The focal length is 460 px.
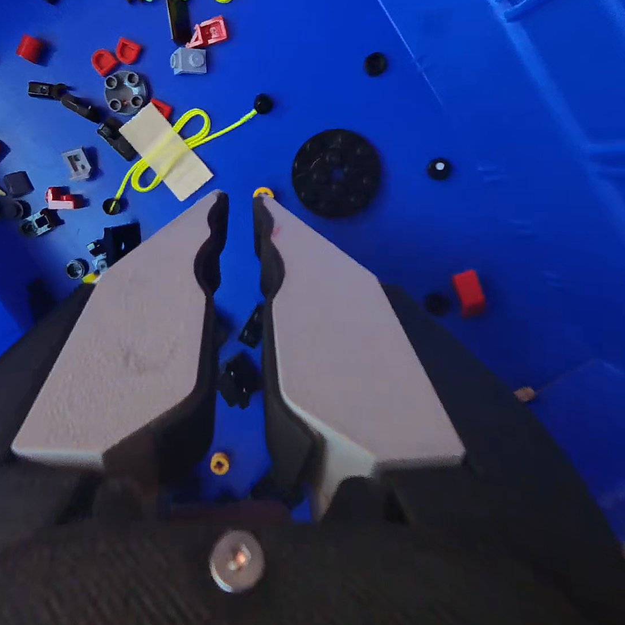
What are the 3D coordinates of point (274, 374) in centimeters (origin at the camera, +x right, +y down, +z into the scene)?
(-0.7, 1.0, 7.8)

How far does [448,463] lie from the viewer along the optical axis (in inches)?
2.80

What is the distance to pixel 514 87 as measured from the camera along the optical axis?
4.99 inches

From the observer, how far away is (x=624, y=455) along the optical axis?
16.6 centimetres

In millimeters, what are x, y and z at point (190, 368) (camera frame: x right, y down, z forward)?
(-21, 9, 77)

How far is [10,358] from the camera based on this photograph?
0.241 feet

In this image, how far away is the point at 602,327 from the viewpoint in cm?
17.6

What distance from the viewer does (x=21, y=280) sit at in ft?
0.545

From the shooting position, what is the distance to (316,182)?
162mm

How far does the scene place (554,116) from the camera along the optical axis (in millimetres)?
123

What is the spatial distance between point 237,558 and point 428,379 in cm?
4.1

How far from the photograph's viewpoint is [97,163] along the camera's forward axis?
0.512ft

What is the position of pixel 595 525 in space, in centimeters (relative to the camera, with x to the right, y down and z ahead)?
(3.4, 2.5, 6.8)
